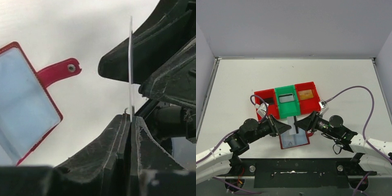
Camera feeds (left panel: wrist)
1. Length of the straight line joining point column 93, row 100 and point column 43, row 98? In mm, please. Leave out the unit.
97
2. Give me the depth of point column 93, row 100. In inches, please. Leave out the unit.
15.3
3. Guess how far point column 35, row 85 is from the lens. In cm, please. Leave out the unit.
30.4
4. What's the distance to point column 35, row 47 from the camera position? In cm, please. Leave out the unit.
31.9
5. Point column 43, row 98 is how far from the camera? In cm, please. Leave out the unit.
31.0
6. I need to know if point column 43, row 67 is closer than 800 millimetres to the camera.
Yes.
